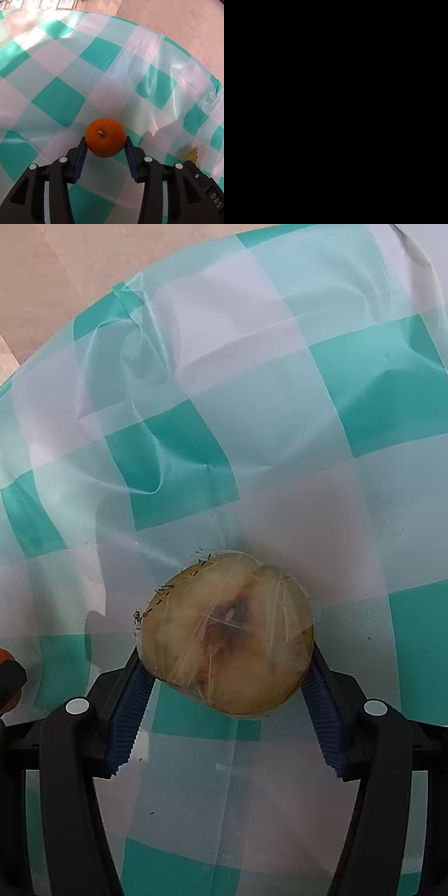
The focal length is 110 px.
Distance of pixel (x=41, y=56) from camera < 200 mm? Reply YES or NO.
YES

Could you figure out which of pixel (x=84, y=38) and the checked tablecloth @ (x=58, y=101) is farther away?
Pixel (x=84, y=38) is farther.

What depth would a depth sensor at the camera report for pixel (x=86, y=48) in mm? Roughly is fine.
Approximately 165 mm.

